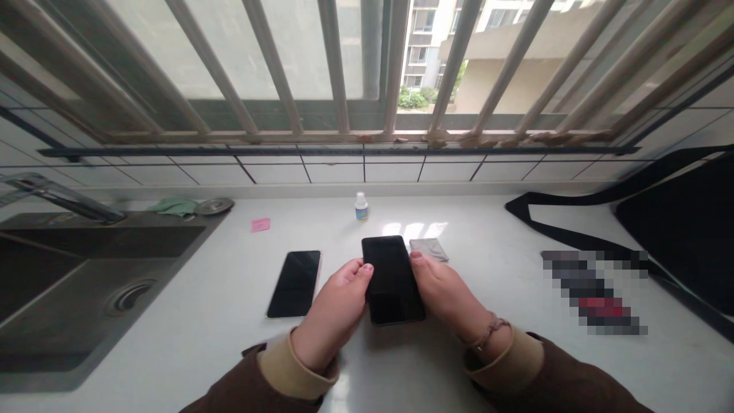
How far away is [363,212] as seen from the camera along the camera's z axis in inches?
16.74

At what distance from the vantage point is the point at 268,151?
0.420 metres

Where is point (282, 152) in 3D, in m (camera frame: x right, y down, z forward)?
(-0.206, -0.168, 0.423)

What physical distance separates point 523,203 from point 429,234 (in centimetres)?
31.2

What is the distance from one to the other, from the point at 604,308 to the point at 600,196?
455 mm

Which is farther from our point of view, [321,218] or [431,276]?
[321,218]

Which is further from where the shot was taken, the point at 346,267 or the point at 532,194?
the point at 532,194

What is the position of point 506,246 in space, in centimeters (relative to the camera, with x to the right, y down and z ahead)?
(29.6, 11.5, 40.7)

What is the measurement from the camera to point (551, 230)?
0.450m

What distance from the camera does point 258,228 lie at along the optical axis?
17.31 inches

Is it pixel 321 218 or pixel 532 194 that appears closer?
pixel 321 218

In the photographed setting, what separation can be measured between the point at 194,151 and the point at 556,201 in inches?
37.77

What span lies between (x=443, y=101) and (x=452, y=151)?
0.442 feet

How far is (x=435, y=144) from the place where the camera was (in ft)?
1.373

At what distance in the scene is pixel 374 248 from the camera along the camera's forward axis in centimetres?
31.9

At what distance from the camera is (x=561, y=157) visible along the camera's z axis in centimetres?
46.2

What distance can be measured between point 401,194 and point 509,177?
1.046 ft

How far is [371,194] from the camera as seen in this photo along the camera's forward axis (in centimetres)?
51.2

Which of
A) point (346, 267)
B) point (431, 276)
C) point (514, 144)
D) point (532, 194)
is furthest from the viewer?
point (532, 194)

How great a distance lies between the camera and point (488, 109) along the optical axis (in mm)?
375

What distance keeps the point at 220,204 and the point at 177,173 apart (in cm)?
13.1

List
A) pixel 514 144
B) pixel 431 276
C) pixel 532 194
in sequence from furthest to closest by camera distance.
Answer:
pixel 532 194 > pixel 514 144 > pixel 431 276

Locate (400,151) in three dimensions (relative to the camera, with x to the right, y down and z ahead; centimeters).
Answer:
(6.6, -17.3, 43.0)
